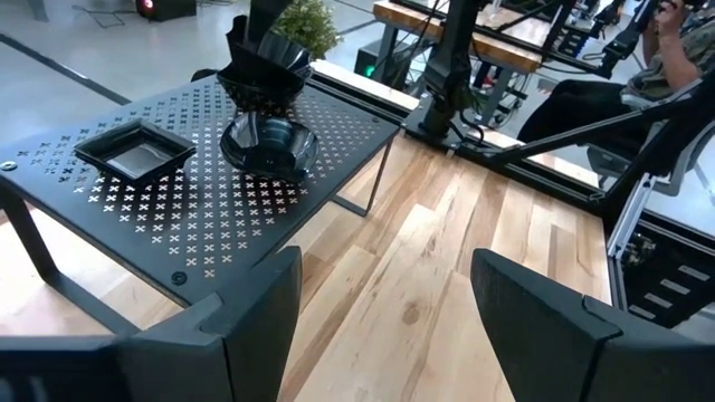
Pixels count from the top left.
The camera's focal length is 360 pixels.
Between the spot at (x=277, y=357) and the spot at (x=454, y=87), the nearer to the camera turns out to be the spot at (x=277, y=357).
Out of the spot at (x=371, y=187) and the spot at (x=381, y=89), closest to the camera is the spot at (x=371, y=187).
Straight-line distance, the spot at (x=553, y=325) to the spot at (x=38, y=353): 77 mm.
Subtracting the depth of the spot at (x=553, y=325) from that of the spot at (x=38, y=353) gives -36 mm.
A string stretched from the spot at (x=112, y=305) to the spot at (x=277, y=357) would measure 369 mm.
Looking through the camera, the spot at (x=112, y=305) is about 363 mm away.
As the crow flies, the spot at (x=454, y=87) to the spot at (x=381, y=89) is 261 mm.
